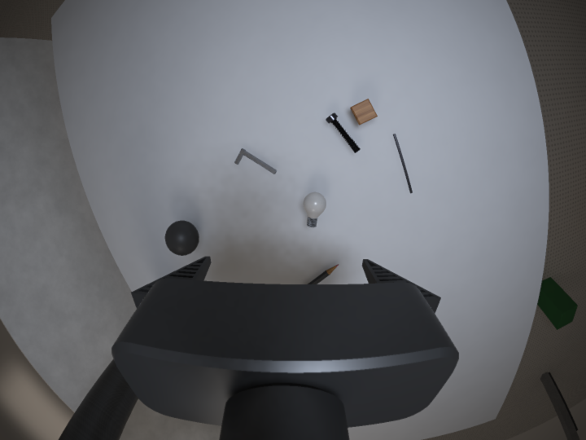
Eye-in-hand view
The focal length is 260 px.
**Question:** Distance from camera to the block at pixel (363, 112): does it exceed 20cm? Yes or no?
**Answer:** Yes.

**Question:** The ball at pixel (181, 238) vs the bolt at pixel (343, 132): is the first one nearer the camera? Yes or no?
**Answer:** No.

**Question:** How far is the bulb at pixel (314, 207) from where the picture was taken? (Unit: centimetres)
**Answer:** 33.3cm.

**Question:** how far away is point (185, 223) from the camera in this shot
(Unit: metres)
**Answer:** 0.384m.

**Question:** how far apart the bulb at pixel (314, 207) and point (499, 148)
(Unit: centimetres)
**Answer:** 28.3cm.

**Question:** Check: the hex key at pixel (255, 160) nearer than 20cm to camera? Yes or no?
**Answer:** No.

